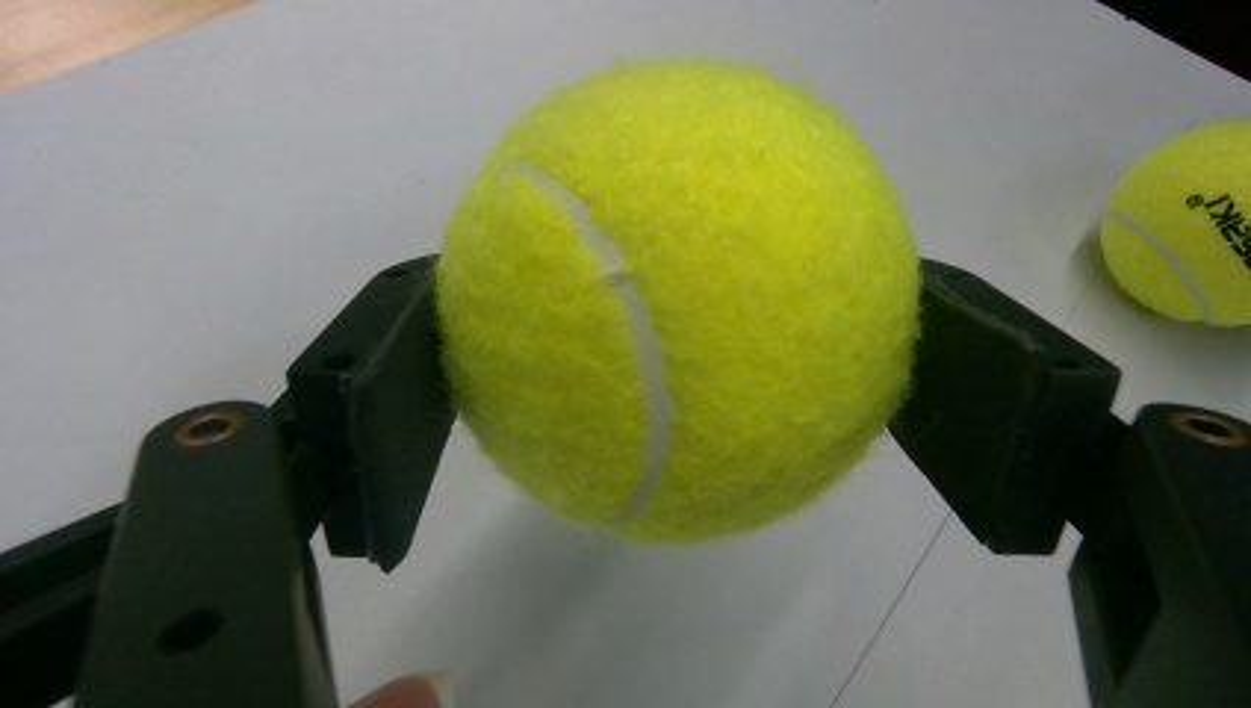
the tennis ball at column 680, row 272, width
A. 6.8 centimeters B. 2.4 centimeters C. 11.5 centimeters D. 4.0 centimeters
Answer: A.
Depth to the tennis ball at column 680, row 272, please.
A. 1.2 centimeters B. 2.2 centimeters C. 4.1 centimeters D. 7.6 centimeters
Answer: D.
